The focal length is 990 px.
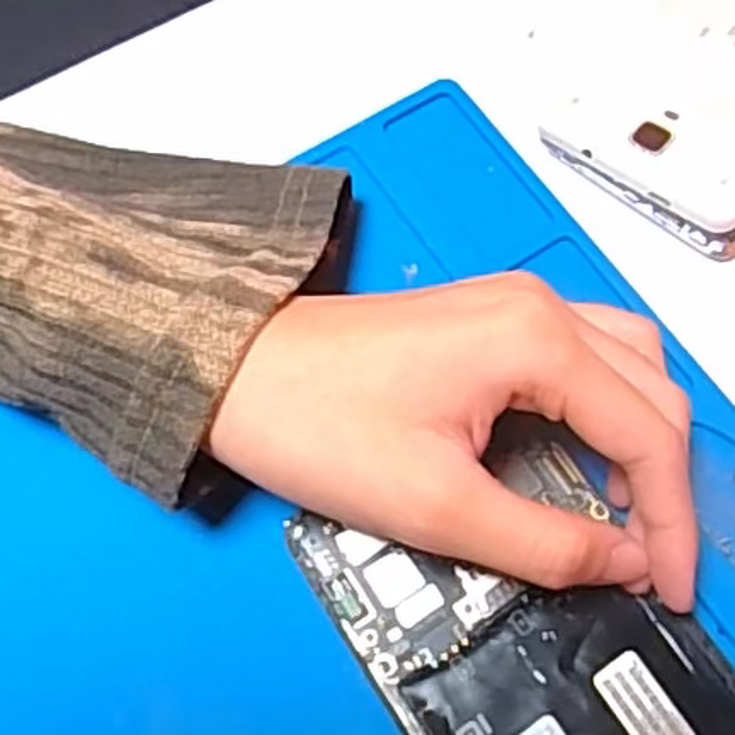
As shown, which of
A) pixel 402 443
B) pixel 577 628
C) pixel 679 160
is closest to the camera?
pixel 402 443

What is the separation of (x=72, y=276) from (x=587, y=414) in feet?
0.400

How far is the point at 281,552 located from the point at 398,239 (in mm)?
99

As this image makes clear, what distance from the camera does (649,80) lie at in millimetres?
297

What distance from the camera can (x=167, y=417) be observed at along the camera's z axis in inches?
9.10

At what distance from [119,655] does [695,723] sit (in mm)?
141

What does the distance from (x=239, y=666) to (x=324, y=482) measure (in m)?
0.061

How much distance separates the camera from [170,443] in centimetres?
23.2

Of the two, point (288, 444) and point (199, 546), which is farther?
point (199, 546)

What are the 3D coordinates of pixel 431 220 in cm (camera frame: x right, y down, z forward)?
(2.0, -4.5, 30.1)

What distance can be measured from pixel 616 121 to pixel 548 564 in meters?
0.145

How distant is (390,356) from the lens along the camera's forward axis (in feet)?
0.729

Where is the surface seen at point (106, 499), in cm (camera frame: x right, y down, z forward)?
(-6.7, 3.4, 27.3)

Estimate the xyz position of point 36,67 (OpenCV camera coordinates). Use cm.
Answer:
(-10.5, -9.7, 32.9)

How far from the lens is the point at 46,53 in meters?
0.331

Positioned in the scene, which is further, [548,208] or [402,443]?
[548,208]

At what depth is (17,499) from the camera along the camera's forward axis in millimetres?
276

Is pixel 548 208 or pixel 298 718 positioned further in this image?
pixel 548 208

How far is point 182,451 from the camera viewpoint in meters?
0.232

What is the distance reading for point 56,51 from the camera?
0.332 metres

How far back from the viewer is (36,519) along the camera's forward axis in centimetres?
27.3

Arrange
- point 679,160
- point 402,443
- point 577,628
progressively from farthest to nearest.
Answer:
point 679,160, point 577,628, point 402,443
